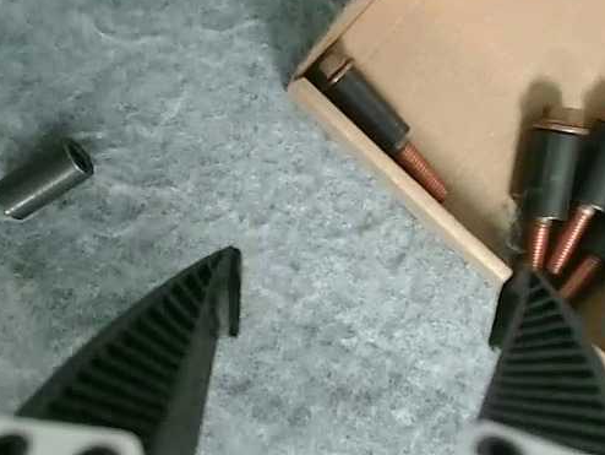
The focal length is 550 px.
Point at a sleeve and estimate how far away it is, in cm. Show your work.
Location: (43, 179)
Edge pixels: (29, 158), (56, 198)
Size in pixels = √((56 - 29)² + (198 - 158)²) = 48 px
True size ≈ 1.9 cm
Distance from the camera = focal length · true size / size in pixels = 550 · 1.9 / 48 = 21.8 cm
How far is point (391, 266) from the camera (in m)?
0.232
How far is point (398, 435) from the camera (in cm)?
23.7
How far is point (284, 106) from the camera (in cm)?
22.6
